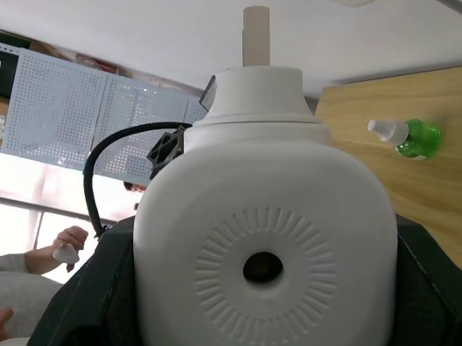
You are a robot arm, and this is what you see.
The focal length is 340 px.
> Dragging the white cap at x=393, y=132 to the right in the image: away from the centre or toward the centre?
Away from the centre.
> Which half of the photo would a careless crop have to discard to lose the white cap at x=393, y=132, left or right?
Right.
